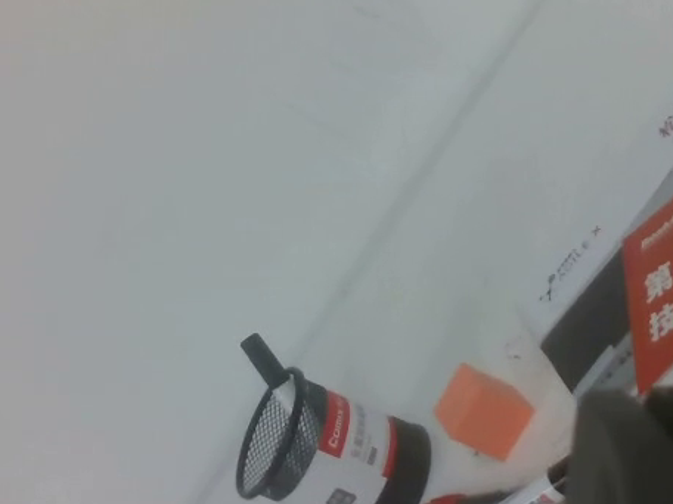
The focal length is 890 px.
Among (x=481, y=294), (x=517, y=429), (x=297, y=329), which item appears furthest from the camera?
(x=297, y=329)

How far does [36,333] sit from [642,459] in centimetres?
87.0

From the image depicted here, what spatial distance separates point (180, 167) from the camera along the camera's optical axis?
824 millimetres

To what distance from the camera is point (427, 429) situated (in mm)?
592

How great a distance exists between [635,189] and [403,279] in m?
0.29

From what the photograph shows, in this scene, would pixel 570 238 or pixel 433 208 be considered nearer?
pixel 570 238

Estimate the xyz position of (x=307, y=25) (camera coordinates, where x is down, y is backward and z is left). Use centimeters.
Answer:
(-19.3, -77.4, 2.5)

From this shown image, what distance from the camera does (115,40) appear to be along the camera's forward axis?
2.505ft

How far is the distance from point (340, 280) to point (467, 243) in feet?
0.81

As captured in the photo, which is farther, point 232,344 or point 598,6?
point 232,344

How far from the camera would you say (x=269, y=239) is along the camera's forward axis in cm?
87.4

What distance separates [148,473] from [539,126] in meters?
0.61

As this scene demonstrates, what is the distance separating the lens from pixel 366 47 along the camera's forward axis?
0.79 m

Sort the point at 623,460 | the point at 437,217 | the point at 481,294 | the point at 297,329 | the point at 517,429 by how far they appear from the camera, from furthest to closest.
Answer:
the point at 297,329, the point at 437,217, the point at 481,294, the point at 517,429, the point at 623,460

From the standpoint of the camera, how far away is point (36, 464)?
0.98 meters

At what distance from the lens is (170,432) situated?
0.98 meters

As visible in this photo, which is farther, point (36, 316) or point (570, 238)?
point (36, 316)

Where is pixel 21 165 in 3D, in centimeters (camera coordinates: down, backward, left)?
(-7.9, -80.6, 28.6)

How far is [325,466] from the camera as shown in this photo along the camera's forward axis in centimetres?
54.5

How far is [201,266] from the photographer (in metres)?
0.88

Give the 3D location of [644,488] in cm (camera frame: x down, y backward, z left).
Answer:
(2.4, -9.0, -3.0)

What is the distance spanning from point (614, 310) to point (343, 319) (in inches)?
16.77

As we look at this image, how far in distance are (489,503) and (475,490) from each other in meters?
0.04
